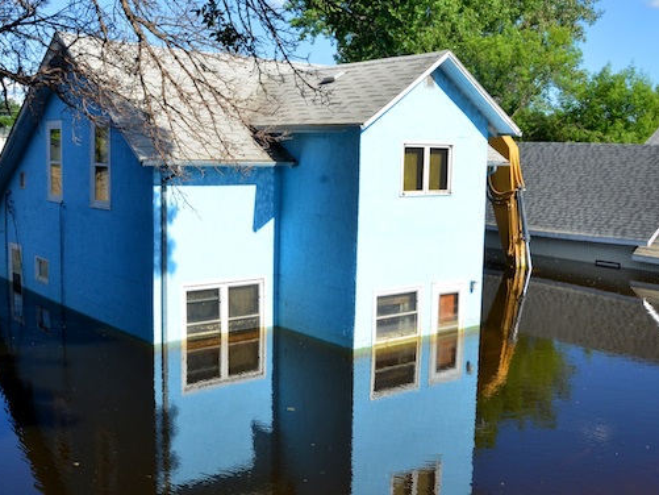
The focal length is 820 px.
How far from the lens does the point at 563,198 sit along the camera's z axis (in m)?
29.4

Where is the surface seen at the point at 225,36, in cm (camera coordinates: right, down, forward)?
(-150, -306, 1189)

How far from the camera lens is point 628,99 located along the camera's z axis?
42.0 meters

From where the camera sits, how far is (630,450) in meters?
10.6

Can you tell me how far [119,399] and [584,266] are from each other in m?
18.9

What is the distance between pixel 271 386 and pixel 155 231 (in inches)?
142

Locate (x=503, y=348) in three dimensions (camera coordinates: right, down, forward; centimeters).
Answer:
(343, 199, 1605)

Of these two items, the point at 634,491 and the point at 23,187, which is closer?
the point at 634,491

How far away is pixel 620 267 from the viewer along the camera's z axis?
26443mm

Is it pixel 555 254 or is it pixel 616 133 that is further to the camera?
pixel 616 133

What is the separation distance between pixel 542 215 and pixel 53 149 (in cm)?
1778

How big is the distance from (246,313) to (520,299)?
838 centimetres

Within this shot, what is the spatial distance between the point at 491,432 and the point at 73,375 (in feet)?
22.0

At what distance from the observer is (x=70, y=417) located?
11.4 m

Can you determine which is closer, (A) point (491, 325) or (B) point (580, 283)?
(A) point (491, 325)

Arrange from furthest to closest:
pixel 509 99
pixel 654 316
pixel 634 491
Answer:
pixel 509 99
pixel 654 316
pixel 634 491

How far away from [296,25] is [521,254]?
1772 centimetres

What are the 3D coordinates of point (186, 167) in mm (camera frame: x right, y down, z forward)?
(-2585, -1436, 14824)

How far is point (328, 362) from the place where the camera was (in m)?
14.3

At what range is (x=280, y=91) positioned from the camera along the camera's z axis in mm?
17456

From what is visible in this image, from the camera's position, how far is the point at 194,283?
15.1 meters

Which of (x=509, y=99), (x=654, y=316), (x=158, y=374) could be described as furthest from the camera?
(x=509, y=99)

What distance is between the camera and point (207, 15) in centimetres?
1164
